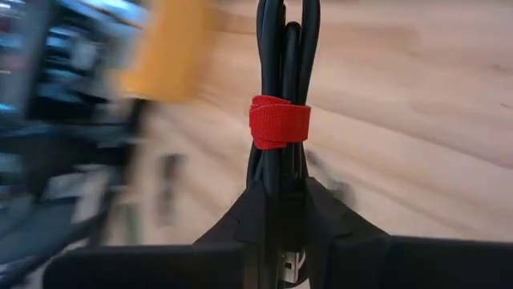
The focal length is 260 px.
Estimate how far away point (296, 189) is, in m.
0.095
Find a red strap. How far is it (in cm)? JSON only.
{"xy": [279, 121], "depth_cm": 8.9}
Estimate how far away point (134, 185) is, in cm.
53.5
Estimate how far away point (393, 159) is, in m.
0.231
